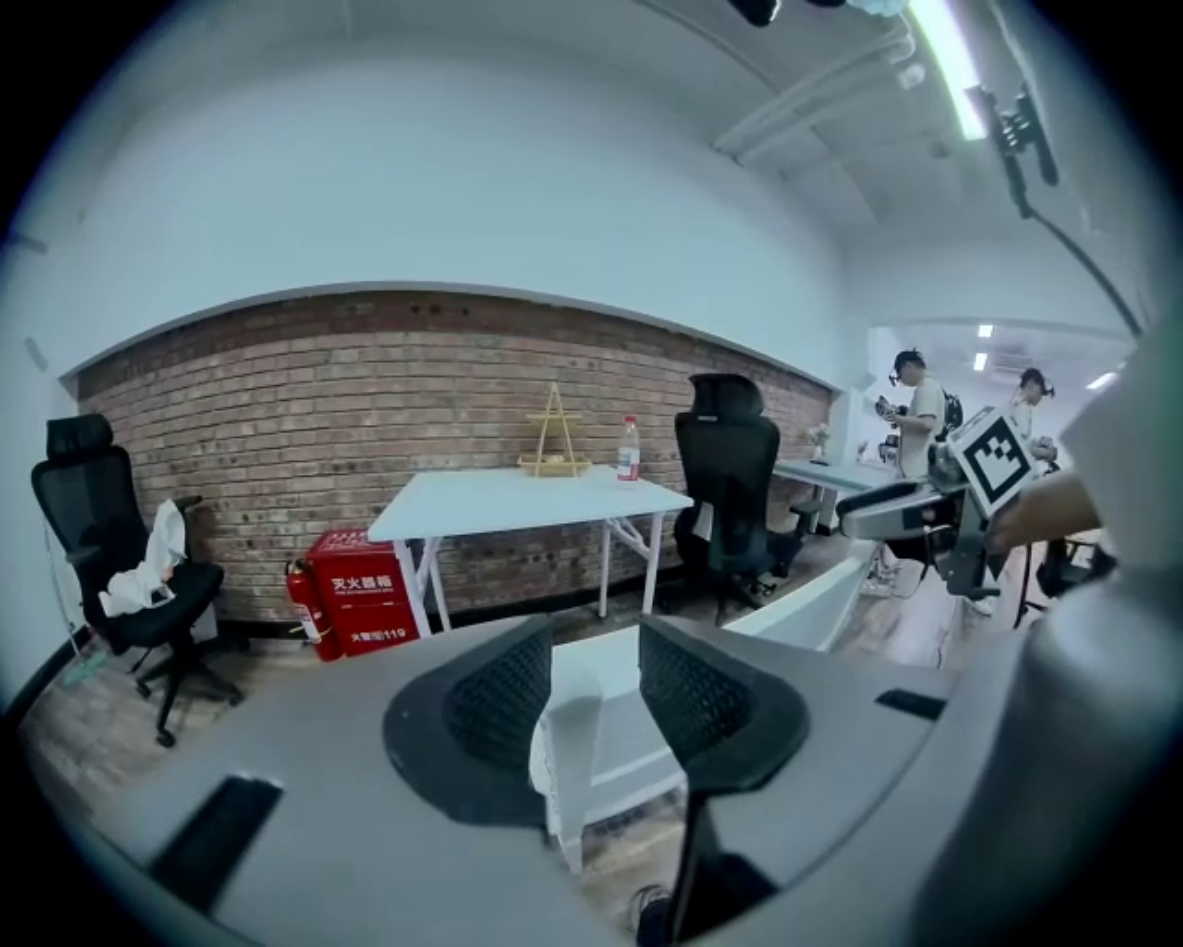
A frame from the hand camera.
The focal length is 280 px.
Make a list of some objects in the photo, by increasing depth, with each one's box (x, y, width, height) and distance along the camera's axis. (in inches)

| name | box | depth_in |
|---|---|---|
| red fire extinguisher box | [307, 529, 111, 128] | 30.8 |
| clear plastic bottle | [617, 416, 23, 65] | 31.9 |
| wooden triangular rack | [519, 383, 71, 94] | 38.0 |
| black office chair | [675, 374, 129, 249] | 38.8 |
| white cloth | [691, 501, 22, 41] | 44.9 |

